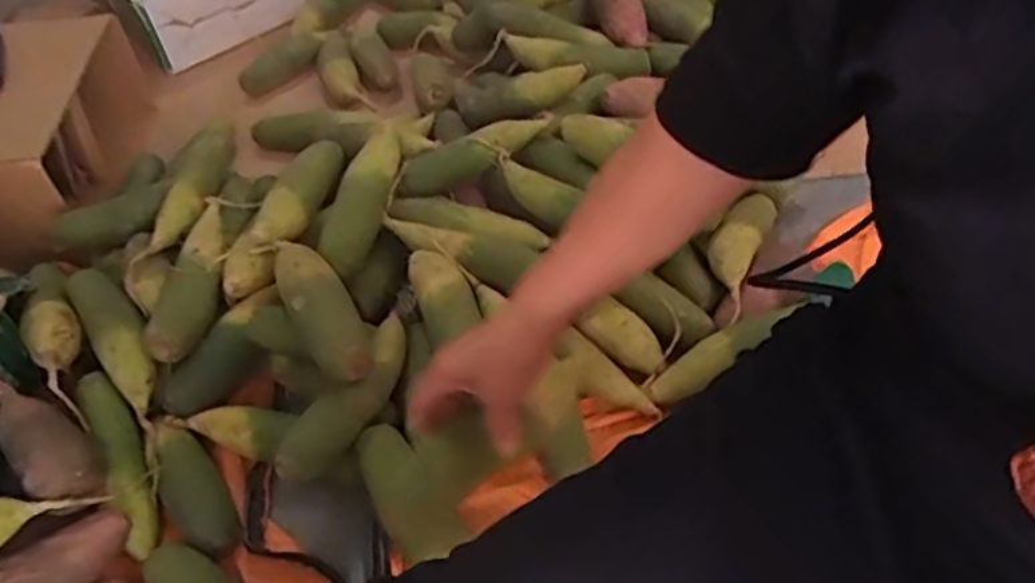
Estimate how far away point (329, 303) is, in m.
0.78
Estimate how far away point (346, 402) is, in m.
0.75
